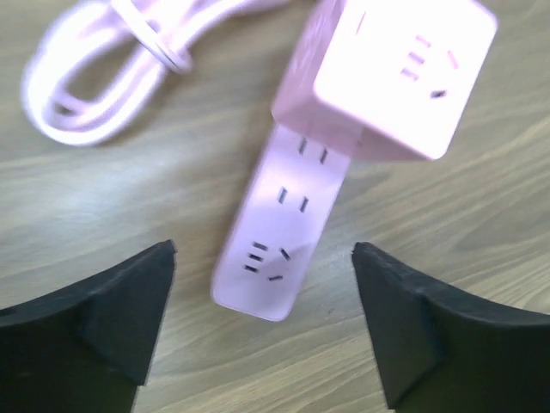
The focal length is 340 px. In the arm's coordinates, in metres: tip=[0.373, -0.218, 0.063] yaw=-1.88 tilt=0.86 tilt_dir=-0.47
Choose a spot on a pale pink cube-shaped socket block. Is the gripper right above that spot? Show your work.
Pale pink cube-shaped socket block: at (381, 77)
Where the gripper would land: (257, 241)
Gap right in the image ≈ 0.037 m
Gap up in the image ≈ 0.063 m
Image right, in the arm's axes = (cos(yaw), sin(yaw)) = (cos(-1.88), sin(-1.88)) = (-0.304, -0.953)
Image up, in the arm's axes = (-sin(yaw), cos(yaw)) = (0.953, -0.304)
Move = gap right * image right + gap up * image up = 0.037 * (-0.304, -0.953) + 0.063 * (0.953, -0.304) = (0.049, -0.054) m
Goal = tip + move = (0.373, -0.218) + (0.049, -0.054) = (0.422, -0.272) m
Length of the move = sqrt(0.049^2 + (-0.054)^2) = 0.073 m
Lined up (within 0.02 m)? 0.073 >= 0.02, so no
